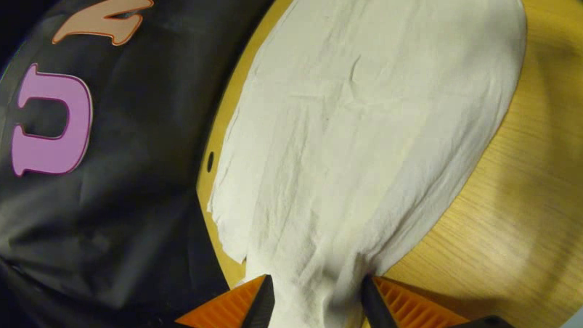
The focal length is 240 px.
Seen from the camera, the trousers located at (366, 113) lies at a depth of 15.9 centimetres.
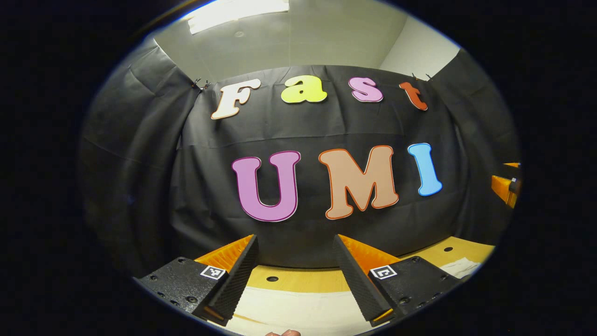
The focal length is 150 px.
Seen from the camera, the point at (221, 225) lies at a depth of 57.6 centimetres.
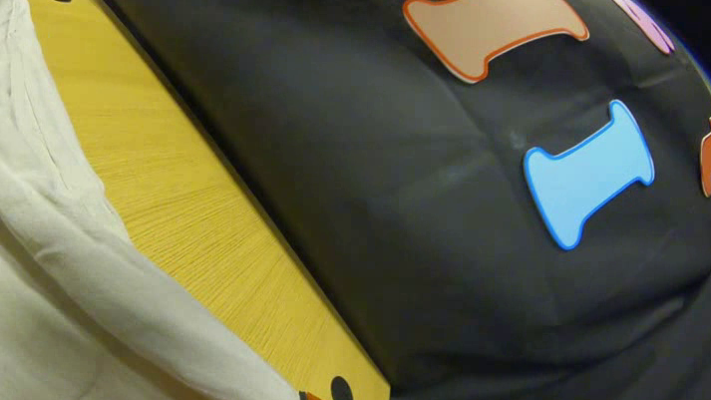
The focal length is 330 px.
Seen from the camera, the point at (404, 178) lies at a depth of 41.4 centimetres.
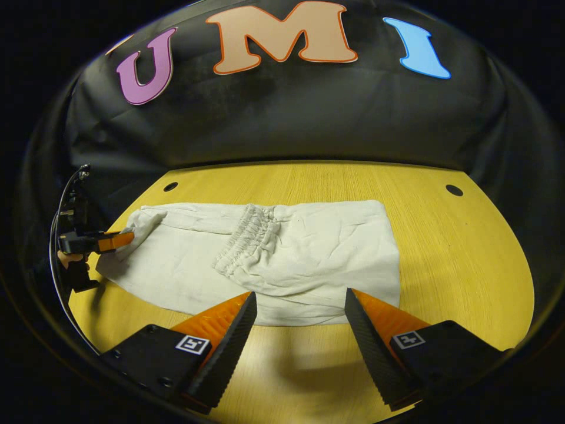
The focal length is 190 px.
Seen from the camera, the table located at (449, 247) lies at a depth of 23.4 centimetres.
